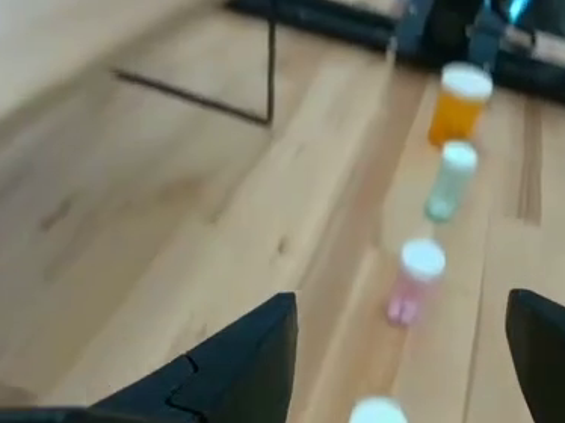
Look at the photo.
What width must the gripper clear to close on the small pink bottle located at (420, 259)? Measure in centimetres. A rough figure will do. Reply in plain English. To fit around the small pink bottle located at (420, 259), the fingers should spread 2 centimetres.
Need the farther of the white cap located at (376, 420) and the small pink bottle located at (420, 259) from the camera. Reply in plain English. Between the white cap located at (376, 420) and the small pink bottle located at (420, 259), the greater distance from the camera belongs to the small pink bottle.
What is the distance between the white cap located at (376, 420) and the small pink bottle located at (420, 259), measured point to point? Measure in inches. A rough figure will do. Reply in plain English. The white cap located at (376, 420) and the small pink bottle located at (420, 259) sit about 4 inches from each other.
